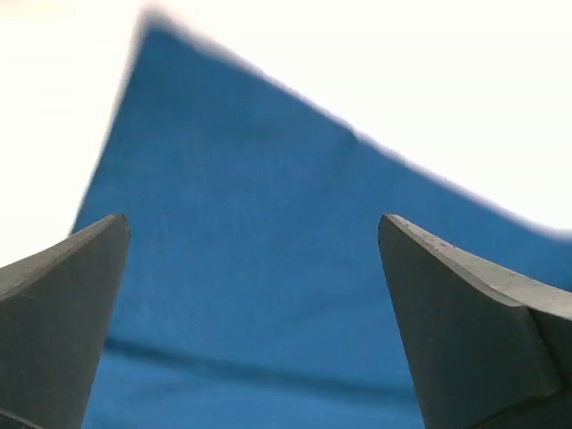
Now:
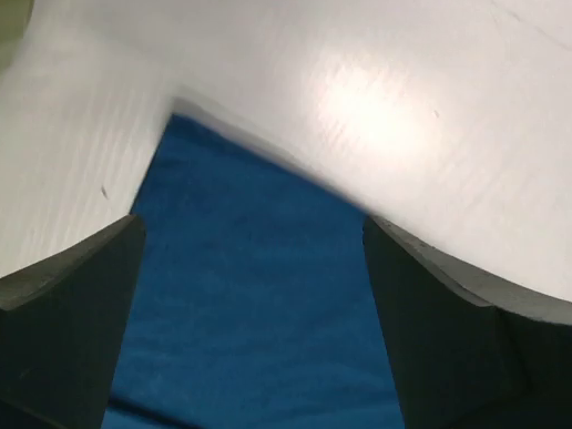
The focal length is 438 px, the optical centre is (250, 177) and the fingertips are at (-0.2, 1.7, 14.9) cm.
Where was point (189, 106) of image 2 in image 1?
[164, 21]
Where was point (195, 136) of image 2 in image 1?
[173, 51]
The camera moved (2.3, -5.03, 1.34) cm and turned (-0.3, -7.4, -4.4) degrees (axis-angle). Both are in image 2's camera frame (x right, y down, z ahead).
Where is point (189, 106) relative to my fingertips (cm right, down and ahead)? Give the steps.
In image 1: (164, 21)
Lens distortion: small
With the camera's turn undone = (164, 21) rotated by (0.3, 7.4, 4.4) degrees = (234, 17)
Parallax in y = 17 - 106 = -89 px
Pixels from centre = 17 - 177 = -160 px
Depth = (focal length × move down - pixels from centre × move ahead) / parallax = (438 × (-5.03) - (-160) × 1.34) / (-89) = (-2203.14 - (-214.4)) / (-89) = -1988.74 / (-89) = 22.3 cm
Right of the camera = (x - centre x) × depth / focal length = (189 - 250) × 22.3 / 438 = -3.1 cm
Down from the camera = (y - centre y) × depth / focal length = (106 - 177) × 22.3 / 438 = -3.6 cm
From the fingertips = (right, down, depth) - fingertips = (-3.1, -3.6, 22.3) - (-0.2, 1.7, 14.9) = (-2.9, -5.3, 7.4) cm
Between the fingers? no
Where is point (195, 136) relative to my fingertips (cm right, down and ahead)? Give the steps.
In image 1: (173, 51)
Lens distortion: small
With the camera's turn undone = (173, 51) rotated by (0.3, 7.4, 4.4) degrees = (240, 47)
Parallax in y = 47 - 136 = -89 px
Pixels from centre = 47 - 177 = -130 px
Depth = (focal length × move down - pixels from centre × move ahead) / parallax = (438 × (-5.03) - (-130) × 1.34) / (-89) = (-2203.14 - (-174.2)) / (-89) = -2028.94 / (-89) = 22.8 cm
Right of the camera = (x - centre x) × depth / focal length = (195 - 250) × 22.8 / 438 = -2.9 cm
Down from the camera = (y - centre y) × depth / focal length = (136 - 177) × 22.8 / 438 = -2.1 cm
From the fingertips = (right, down, depth) - fingertips = (-2.9, -2.1, 22.8) - (-0.2, 1.7, 14.9) = (-2.7, -3.8, 7.9) cm
Between the fingers? no
